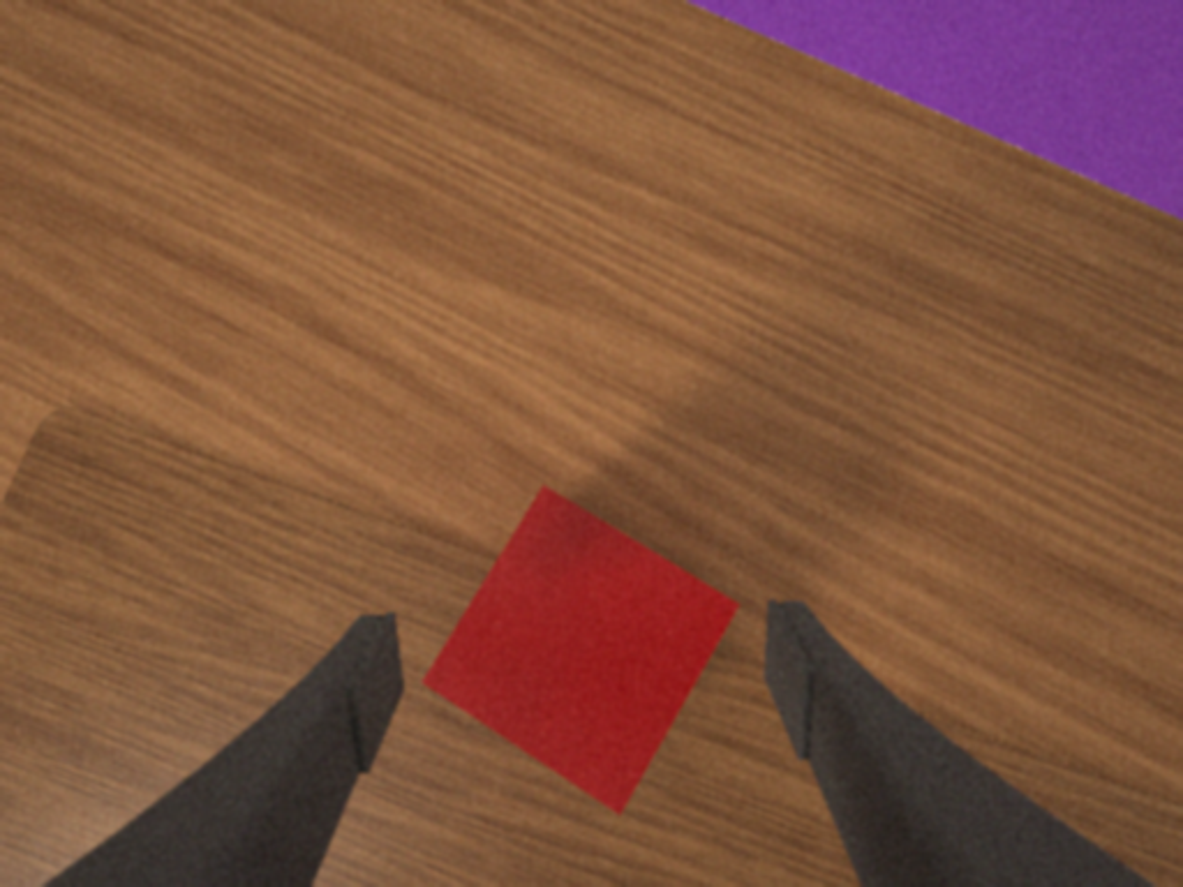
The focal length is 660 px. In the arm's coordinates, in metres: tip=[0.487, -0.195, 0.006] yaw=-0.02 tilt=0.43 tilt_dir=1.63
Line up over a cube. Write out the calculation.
Cube: pixel (581, 647)
Spot straight below the gripper: (589, 627)
Offset right in the image: about -0.002 m
Offset up in the image: about -0.005 m
Image right, in the arm's axes = (cos(yaw), sin(yaw)) = (cos(-0.02), sin(-0.02)) = (1.000, -0.020)
Image up, in the arm's axes = (-sin(yaw), cos(yaw)) = (0.020, 1.000)
Move = offset right * image right + offset up * image up = -0.002 * (1.000, -0.020) + (-0.005) * (0.020, 1.000) = (-0.002, -0.005) m
Target = tip + move = (0.487, -0.195) + (-0.002, -0.005) = (0.485, -0.200) m
Length of the move = sqrt((-0.002)^2 + (-0.005)^2) = 0.005 m
Lined up before the move (within 0.02 m)? 0.005 < 0.02, so yes
